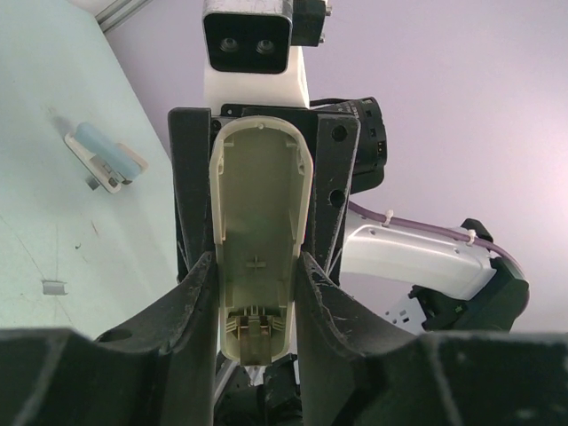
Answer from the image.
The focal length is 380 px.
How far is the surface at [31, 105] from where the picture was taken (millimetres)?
489 millimetres

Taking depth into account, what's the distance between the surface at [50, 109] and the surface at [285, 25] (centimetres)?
48.2 centimetres

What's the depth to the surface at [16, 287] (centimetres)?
35.8 centimetres

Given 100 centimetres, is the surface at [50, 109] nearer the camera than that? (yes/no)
yes

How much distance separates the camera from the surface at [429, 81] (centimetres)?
75.2 centimetres

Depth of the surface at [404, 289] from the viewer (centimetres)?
82.7 centimetres

